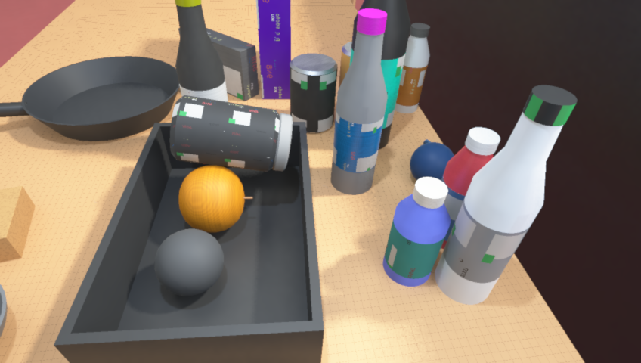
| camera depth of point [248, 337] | 29.4 cm |
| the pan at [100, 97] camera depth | 68.1 cm |
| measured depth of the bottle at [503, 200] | 31.1 cm |
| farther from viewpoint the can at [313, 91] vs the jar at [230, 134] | the can |
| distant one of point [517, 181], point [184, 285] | point [184, 285] |
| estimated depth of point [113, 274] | 35.6 cm |
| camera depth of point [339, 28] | 100.8 cm |
